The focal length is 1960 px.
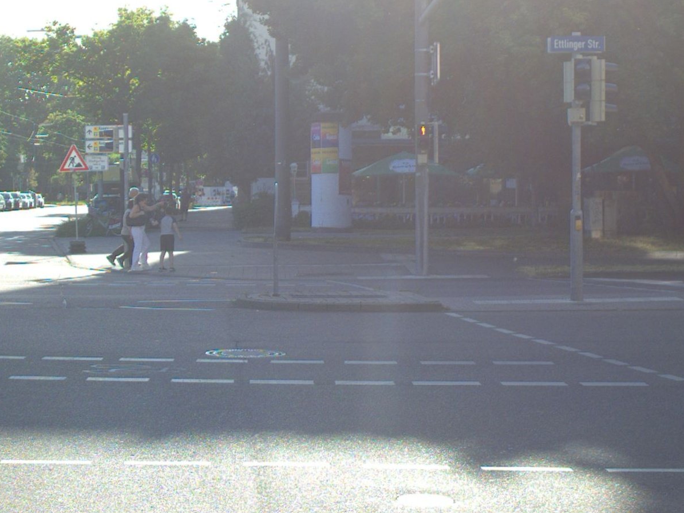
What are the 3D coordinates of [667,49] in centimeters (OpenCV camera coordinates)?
(708, -448, 4294)

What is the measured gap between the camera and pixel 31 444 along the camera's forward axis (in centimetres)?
1229

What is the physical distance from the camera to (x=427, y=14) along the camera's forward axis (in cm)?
4562

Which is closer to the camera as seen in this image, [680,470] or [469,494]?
[469,494]

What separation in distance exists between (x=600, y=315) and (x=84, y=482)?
1388cm

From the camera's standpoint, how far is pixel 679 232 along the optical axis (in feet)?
162

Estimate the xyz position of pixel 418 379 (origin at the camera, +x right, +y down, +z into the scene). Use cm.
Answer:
(66, 105, 1700)

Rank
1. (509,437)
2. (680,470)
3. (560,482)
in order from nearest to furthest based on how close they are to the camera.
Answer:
(560,482) < (680,470) < (509,437)

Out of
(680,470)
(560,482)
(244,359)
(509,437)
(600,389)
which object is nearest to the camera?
(560,482)

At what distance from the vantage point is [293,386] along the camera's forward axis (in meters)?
16.3

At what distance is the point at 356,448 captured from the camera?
12359 millimetres

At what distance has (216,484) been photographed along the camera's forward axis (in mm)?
10800

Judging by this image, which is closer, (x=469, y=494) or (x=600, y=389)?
(x=469, y=494)

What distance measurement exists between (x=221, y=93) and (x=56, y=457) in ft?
211

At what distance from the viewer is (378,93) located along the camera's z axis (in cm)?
4576

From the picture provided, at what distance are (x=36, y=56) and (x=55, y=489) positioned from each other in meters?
69.1

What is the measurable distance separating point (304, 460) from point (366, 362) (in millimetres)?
6576

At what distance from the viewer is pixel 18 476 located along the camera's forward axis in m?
10.8

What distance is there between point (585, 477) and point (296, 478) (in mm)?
1680

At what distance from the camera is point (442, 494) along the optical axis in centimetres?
1060

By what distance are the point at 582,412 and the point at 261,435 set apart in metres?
2.89

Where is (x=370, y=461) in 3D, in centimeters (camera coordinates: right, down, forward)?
(17, 122, 1184)

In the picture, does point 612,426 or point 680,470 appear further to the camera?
point 612,426
